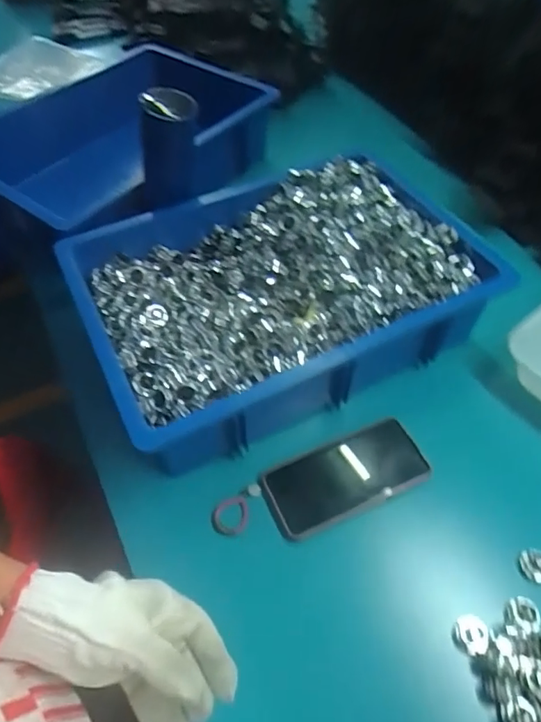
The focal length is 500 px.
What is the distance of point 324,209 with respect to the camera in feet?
2.246

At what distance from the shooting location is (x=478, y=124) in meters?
1.218

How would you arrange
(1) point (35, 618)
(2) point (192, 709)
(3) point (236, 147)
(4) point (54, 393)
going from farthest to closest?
1. (4) point (54, 393)
2. (3) point (236, 147)
3. (2) point (192, 709)
4. (1) point (35, 618)

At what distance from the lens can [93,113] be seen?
1006 mm

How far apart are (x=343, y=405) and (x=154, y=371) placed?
228 mm

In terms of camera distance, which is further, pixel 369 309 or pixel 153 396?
pixel 369 309

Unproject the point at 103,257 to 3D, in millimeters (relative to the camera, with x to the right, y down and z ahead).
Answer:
(-214, -133, 650)

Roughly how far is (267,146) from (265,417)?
2.266ft

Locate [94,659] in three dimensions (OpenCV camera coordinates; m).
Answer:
(-0.110, 0.188, 0.317)

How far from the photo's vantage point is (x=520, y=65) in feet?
3.547

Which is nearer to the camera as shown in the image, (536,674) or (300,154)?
(536,674)

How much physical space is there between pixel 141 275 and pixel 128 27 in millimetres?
1271

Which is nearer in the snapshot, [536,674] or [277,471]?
[536,674]

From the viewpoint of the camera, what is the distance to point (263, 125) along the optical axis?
3.204 ft

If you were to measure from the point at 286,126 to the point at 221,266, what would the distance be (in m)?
0.521

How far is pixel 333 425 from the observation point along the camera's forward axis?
607 mm

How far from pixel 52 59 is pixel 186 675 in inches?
58.48

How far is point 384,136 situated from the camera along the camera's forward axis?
1137 mm

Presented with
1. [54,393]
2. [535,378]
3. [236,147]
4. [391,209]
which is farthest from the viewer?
[54,393]

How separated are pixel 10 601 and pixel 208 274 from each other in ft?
1.531

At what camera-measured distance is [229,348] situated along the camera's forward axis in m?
0.528

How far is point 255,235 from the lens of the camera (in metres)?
0.708

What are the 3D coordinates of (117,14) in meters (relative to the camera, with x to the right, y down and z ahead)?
(-0.482, -1.094, 1.593)
